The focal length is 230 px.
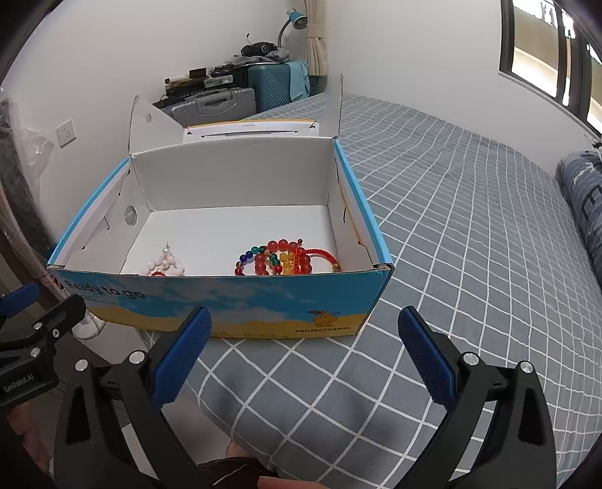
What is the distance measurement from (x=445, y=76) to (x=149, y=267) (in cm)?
135.1

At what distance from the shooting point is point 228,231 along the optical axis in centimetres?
33.2

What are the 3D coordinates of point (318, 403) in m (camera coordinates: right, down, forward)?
(0.010, 0.141, 0.172)

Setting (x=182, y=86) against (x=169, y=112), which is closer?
(x=169, y=112)

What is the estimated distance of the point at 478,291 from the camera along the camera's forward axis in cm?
26.0

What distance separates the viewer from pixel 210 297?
0.515ft

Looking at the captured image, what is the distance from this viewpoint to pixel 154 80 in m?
0.673

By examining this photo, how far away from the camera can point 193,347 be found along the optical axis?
8.7 centimetres

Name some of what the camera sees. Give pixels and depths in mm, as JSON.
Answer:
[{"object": "grey hard-shell suitcase", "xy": [215, 105], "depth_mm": 792}, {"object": "teal suitcase", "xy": [271, 88], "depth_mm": 950}]

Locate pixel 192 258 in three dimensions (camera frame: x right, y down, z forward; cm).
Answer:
(-15.9, 1.8, 29.3)

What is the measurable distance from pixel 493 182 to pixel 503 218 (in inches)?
10.02

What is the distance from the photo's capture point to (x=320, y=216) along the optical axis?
36.4cm

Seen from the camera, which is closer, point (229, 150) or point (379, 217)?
point (229, 150)

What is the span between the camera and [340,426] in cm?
15.5

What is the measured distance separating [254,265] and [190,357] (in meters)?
0.200

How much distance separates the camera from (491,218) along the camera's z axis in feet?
1.382

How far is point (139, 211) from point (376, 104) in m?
1.156

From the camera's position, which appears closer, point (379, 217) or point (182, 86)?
point (379, 217)
